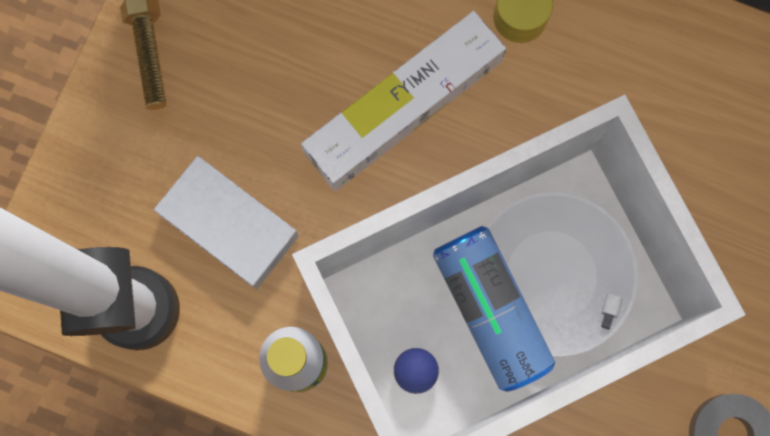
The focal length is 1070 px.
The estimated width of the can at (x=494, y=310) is 2.0 inches.
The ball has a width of 1.5 inches.
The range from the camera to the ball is 35.9 inches.
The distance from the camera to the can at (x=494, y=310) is 34.7 inches.
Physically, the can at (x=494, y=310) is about 5.2 inches in length.
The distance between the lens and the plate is 38.0 inches.
